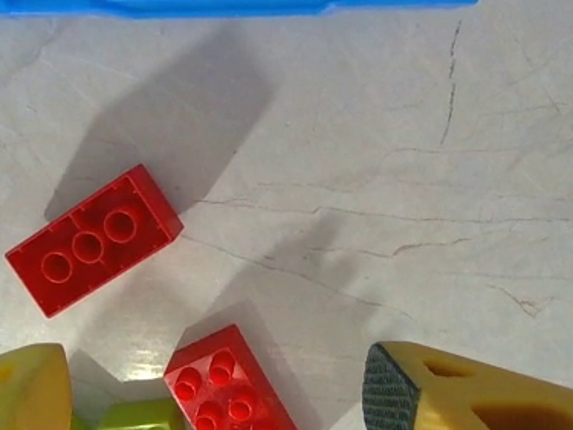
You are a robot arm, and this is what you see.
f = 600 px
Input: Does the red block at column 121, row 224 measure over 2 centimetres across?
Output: yes
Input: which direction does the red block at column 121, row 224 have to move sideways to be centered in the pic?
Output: right
